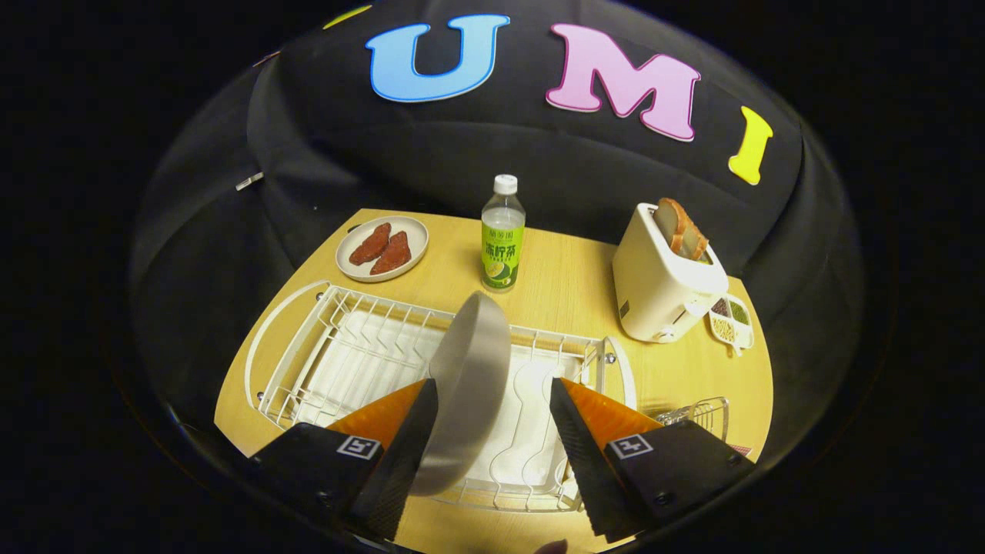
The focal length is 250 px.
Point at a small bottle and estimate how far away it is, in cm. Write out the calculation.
Pixel: (504, 216)
Edge pixels: (482, 233), (522, 233)
Span in the image = 522 − 482 = 40 px
Physical span ≈ 5.4 cm
Distance from the camera = focal length × physical span ÷ span in the image = 250 × 5.4 ÷ 40 = 33.8 cm
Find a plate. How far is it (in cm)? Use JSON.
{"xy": [402, 224], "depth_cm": 51.2}
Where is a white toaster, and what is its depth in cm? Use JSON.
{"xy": [672, 287], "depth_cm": 25.9}
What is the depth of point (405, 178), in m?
0.551
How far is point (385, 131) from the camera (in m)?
0.444
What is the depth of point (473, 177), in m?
0.532
